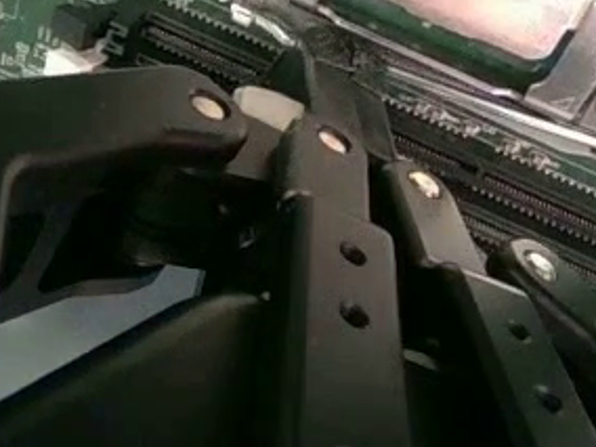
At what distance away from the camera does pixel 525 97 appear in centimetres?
14.5

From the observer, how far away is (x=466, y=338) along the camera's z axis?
0.306 ft

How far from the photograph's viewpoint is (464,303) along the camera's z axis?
0.320ft

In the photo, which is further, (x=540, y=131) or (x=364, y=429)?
(x=540, y=131)

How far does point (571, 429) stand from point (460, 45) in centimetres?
8.0

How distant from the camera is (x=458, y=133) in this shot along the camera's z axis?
161 mm

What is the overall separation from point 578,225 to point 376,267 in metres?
0.08

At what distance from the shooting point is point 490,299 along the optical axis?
0.10 m

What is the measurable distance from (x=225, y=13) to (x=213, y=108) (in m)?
0.05

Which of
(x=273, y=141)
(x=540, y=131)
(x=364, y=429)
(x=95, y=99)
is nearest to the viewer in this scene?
(x=364, y=429)

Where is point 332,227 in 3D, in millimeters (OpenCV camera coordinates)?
(4, 0, 96)

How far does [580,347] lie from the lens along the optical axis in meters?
0.11

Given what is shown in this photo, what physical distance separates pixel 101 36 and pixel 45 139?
0.234 ft

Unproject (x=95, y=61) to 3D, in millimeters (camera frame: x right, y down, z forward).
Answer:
(-39, -31, 156)

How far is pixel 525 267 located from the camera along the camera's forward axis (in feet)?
0.38

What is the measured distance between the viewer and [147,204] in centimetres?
10.4

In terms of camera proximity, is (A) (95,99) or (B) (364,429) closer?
(B) (364,429)

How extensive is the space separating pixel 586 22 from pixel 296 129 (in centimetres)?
5.4

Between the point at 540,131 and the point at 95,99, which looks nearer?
the point at 95,99

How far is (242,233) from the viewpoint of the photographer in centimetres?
10.9

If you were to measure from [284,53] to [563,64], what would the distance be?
0.163ft

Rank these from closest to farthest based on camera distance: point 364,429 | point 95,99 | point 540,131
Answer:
point 364,429, point 95,99, point 540,131

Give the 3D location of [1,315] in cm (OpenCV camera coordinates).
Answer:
(-3.3, 1.0, 9.3)
